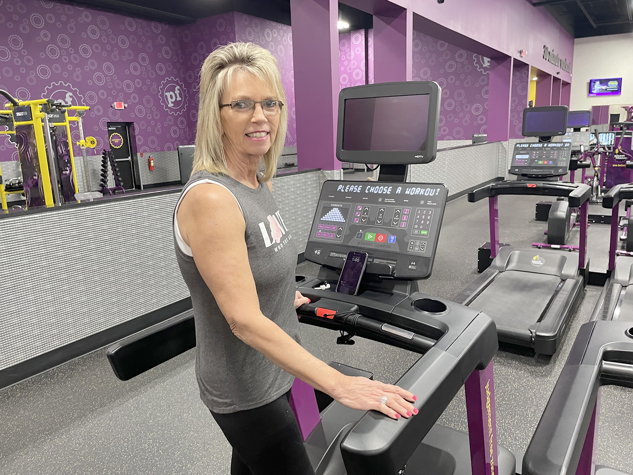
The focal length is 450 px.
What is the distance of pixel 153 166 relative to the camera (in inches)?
336

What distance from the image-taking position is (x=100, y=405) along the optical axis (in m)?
2.31

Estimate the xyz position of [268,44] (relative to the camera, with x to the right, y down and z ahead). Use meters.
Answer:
(-0.94, -3.80, 8.92)

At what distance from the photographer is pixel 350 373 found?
1798 millimetres

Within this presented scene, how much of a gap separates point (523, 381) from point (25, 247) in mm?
2749

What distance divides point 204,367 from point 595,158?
9689 millimetres

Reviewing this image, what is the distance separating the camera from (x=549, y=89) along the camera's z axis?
13.4 meters

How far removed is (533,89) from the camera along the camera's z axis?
17.5m

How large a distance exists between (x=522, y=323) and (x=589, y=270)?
1518 millimetres

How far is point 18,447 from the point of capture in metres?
2.02

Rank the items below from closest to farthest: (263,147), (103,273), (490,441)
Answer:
(263,147) → (490,441) → (103,273)

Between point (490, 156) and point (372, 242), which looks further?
point (490, 156)

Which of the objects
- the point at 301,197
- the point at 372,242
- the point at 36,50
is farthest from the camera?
the point at 36,50

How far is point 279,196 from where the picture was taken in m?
3.99

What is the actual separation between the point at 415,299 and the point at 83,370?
2.13 m

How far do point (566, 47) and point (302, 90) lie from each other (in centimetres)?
1488

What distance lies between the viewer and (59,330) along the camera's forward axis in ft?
8.55

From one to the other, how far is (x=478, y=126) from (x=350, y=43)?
12.1 ft

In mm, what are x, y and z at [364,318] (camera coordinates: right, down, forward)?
(146, 248, 1394)

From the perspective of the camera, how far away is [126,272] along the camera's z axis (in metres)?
2.91

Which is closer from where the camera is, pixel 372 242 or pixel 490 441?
pixel 490 441

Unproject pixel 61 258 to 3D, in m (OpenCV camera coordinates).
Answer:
(-1.46, 0.12, 2.60)

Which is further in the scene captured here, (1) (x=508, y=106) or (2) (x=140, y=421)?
(1) (x=508, y=106)
